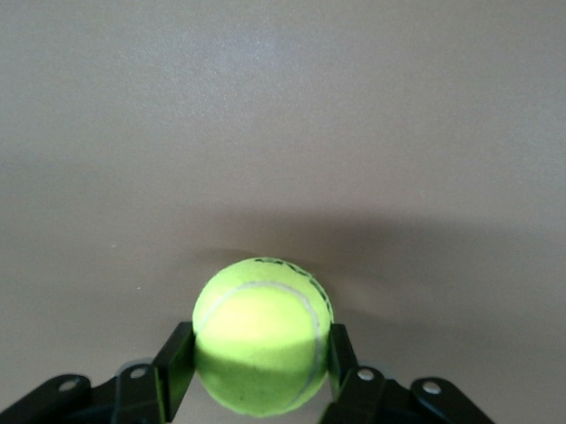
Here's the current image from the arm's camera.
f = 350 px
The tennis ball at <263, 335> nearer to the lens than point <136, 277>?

yes

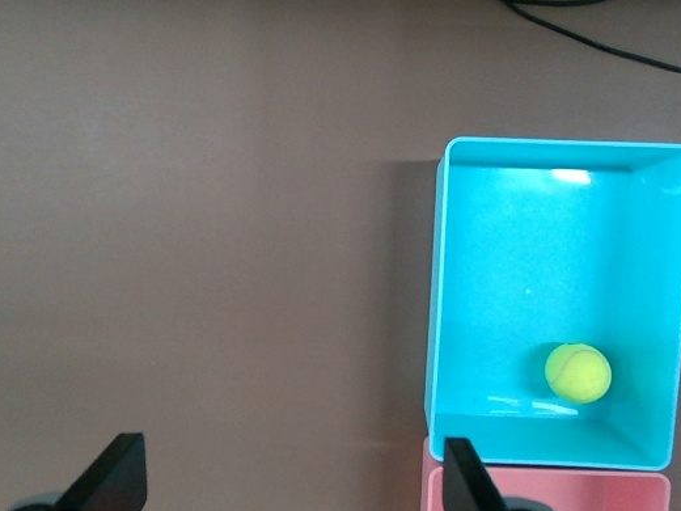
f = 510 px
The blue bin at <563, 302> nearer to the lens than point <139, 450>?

no

